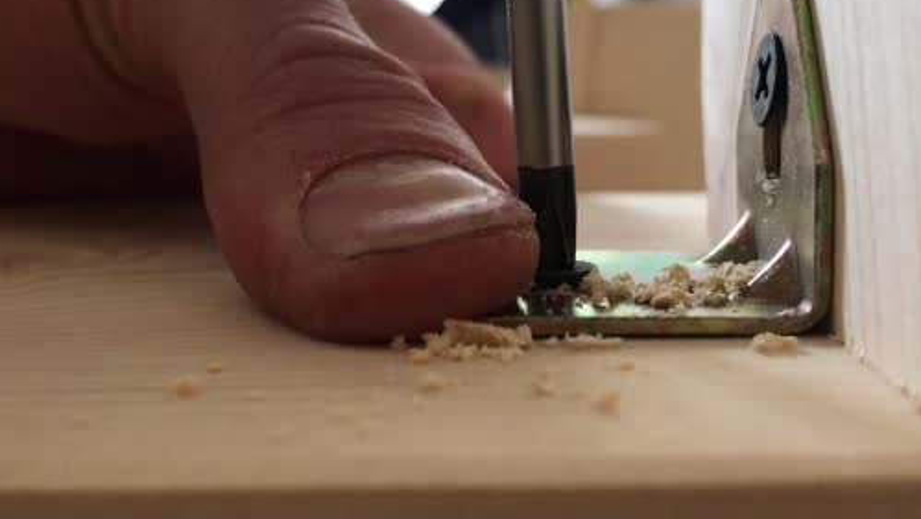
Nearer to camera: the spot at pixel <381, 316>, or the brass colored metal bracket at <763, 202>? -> When the spot at pixel <381, 316> and the brass colored metal bracket at <763, 202> are compared by distance to the camera, the closer is the spot at pixel <381, 316>.
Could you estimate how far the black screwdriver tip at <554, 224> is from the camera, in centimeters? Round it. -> The black screwdriver tip at <554, 224> has a depth from the camera of 19 centimeters.
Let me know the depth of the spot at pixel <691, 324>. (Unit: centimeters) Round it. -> From where the picture was taken, the spot at pixel <691, 324> is about 17 centimeters away.
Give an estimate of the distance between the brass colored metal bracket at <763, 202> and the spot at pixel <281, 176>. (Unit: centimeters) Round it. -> Taking depth into account, the brass colored metal bracket at <763, 202> and the spot at pixel <281, 176> are 5 centimeters apart.
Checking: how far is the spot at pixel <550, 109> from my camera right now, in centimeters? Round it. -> From the lens, the spot at pixel <550, 109> is about 18 centimeters away.
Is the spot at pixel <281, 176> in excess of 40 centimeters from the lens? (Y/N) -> N
